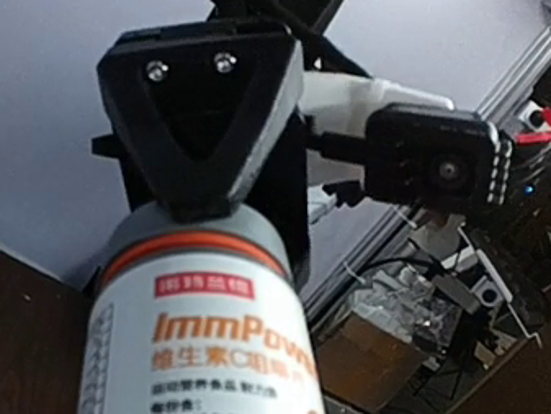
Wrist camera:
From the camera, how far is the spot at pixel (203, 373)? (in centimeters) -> 8.9 centimeters
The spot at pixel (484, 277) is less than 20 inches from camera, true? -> no
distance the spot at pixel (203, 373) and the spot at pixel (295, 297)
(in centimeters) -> 4.0 centimeters
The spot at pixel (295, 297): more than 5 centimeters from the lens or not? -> yes
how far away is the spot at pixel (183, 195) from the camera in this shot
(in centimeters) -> 12.3 centimeters
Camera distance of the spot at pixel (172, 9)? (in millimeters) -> 644 millimeters
